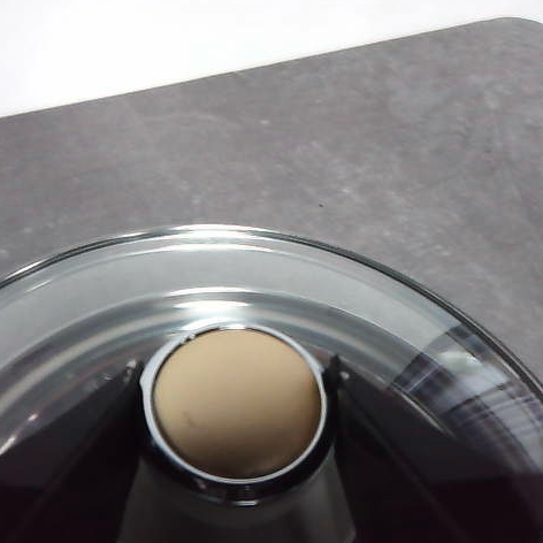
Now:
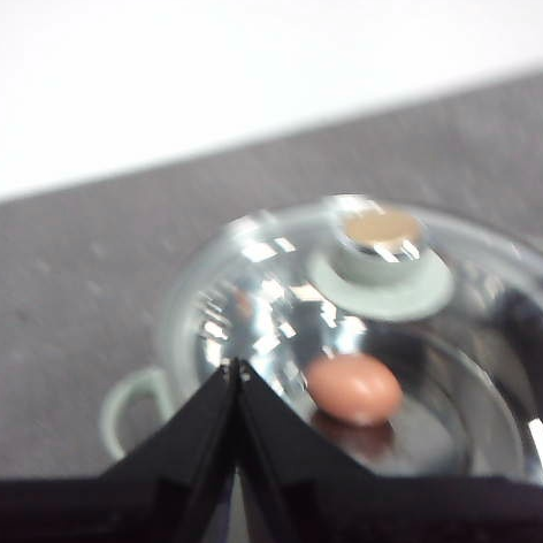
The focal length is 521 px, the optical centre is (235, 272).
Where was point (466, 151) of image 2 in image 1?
[396, 143]
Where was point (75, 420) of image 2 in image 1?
out of view
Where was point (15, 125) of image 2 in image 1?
out of view
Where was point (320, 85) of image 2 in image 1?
[230, 38]
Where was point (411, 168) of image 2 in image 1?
[332, 163]
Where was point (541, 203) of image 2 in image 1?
[476, 224]
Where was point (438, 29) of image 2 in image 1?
out of view
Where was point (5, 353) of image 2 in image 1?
out of view
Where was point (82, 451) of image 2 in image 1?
out of view
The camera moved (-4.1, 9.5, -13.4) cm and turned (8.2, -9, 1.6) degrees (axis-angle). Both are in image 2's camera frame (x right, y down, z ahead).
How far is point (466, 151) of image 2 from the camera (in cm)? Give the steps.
Same point in image 1: (396, 143)
Lens distortion: small
With the camera's turn undone = (396, 143) rotated by (-8.2, 9, -1.6) degrees = (483, 209)
Shift in y = 209 − 151 = 58 px
Pixels from centre = 209 − 272 = -63 px
Depth = (focal length × move down − pixels from centre × move ahead) ÷ shift = (521 × 9.5 − (-63) × (-13.4)) ÷ 58 = (4949.5 − 844.2) ÷ 58 = 4105.3 ÷ 58 = 70.8 cm
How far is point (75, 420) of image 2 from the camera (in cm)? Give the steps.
Same point in image 1: out of view, so can't triangulate
Depth ≈ 42.5 cm
